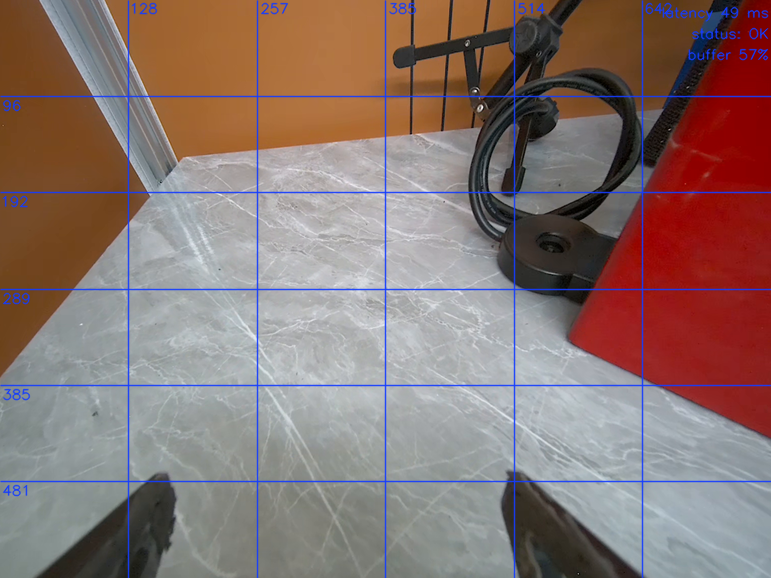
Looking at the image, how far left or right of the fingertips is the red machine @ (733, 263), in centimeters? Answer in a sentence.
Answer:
Measured left/right from the fingertips, the red machine @ (733, 263) sits 14.7 cm right.
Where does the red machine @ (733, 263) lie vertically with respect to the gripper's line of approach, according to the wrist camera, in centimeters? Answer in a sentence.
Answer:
In the end effector frame, the vertical misalignment between the approach axis and the red machine @ (733, 263) is 4.2 cm up.
